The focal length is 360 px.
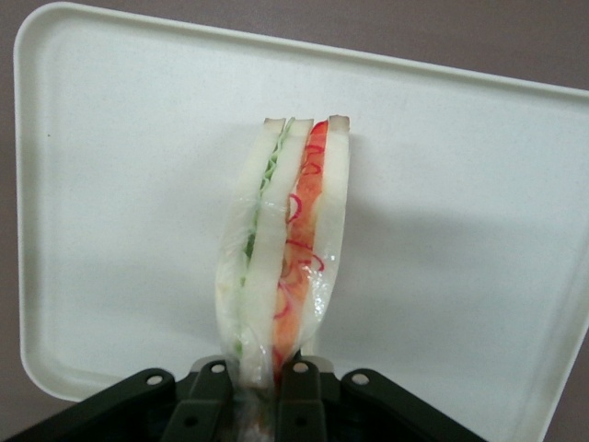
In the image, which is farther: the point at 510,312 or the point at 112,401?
the point at 510,312

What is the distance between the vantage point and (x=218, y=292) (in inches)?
5.52

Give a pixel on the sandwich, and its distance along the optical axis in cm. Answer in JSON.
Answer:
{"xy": [286, 249], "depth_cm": 14.4}

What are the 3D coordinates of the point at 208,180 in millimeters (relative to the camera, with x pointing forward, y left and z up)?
(231, 57, 29)

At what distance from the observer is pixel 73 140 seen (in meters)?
0.230

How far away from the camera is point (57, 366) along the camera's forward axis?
0.880ft

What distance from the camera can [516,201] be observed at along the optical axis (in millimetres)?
222

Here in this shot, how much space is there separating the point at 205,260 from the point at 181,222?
30mm

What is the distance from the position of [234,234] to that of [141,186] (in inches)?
4.57

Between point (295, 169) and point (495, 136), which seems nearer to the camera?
point (295, 169)

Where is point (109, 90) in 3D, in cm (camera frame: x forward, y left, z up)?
(22.1, 11.7, 8.4)

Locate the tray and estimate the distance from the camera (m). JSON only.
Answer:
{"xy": [121, 184], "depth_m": 0.235}

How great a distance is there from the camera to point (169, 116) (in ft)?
0.731

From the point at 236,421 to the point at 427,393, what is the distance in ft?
0.606

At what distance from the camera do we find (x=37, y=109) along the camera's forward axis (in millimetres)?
225

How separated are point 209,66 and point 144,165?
0.075 meters

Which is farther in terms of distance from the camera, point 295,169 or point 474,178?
point 474,178

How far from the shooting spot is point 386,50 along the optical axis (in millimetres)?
208

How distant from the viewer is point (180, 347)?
26.0 centimetres
